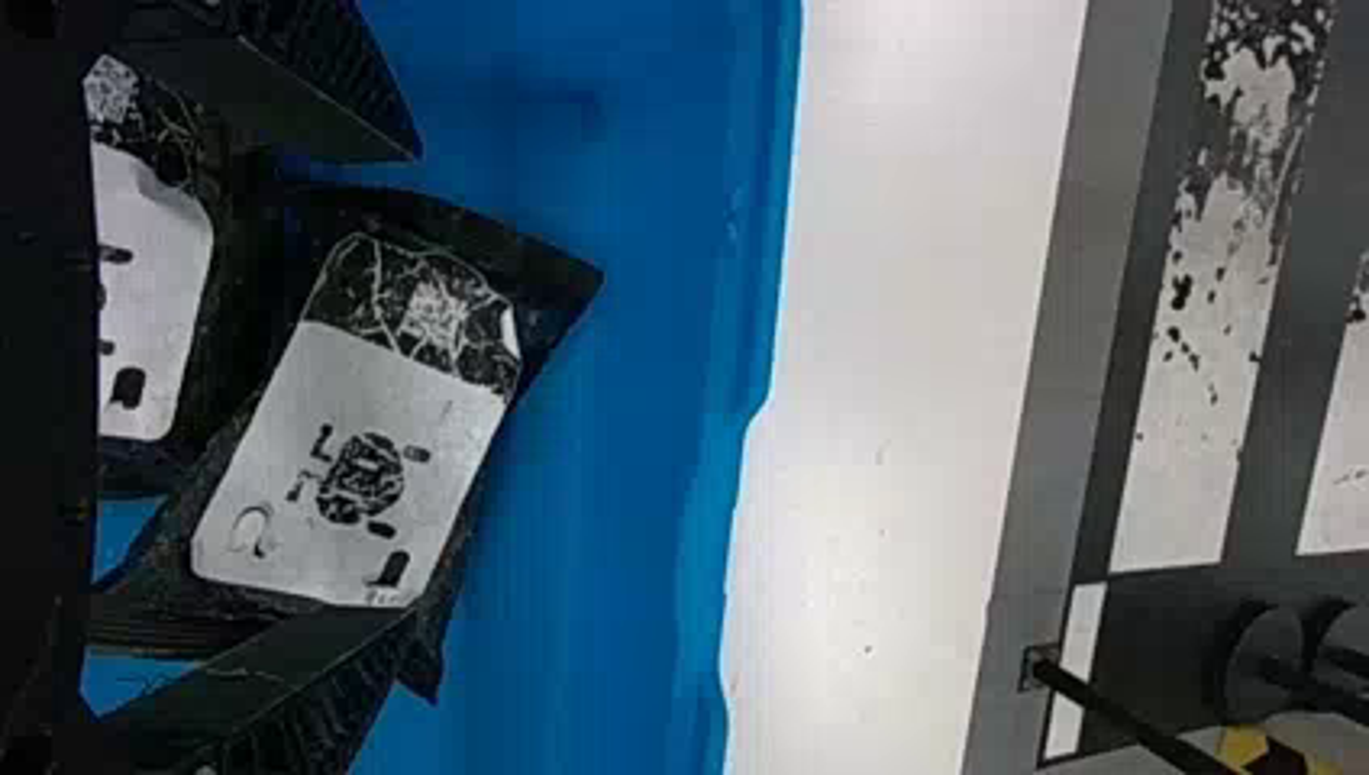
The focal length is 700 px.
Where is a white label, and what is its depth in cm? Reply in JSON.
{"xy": [150, 217], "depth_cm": 15.3}
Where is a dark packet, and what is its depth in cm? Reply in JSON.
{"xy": [450, 298], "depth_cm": 17.9}
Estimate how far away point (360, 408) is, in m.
0.17
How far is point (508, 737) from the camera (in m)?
0.25
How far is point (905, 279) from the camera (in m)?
0.28
